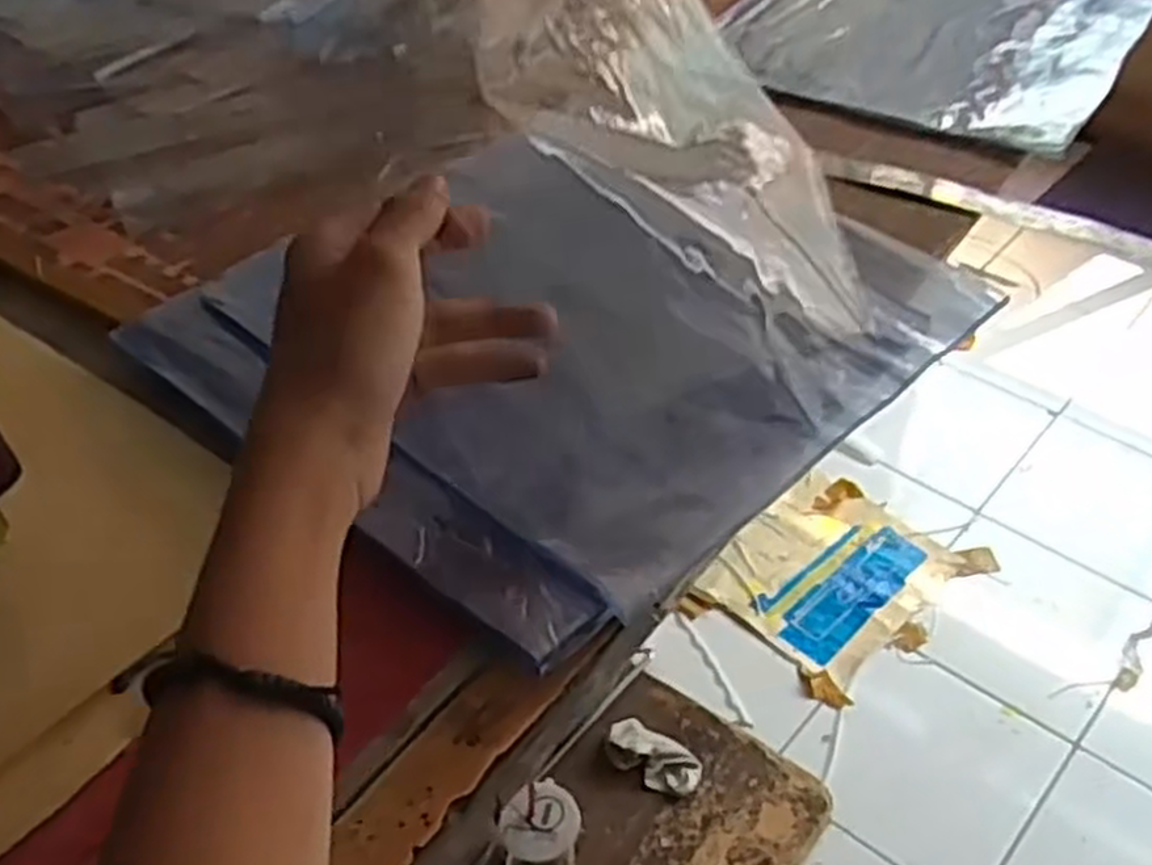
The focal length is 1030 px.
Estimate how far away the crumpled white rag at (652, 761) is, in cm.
133.4
